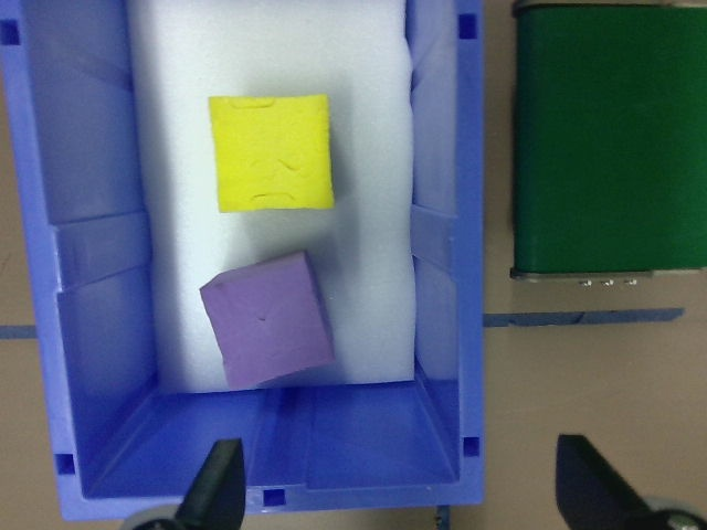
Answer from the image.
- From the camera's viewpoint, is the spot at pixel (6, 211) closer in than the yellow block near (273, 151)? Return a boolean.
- False
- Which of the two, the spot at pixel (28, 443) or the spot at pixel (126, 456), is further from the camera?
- The spot at pixel (28, 443).
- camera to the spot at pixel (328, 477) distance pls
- Around 24.8 cm.
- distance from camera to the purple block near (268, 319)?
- Around 27.2 cm.
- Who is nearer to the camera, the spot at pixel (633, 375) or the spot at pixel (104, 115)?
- The spot at pixel (104, 115).
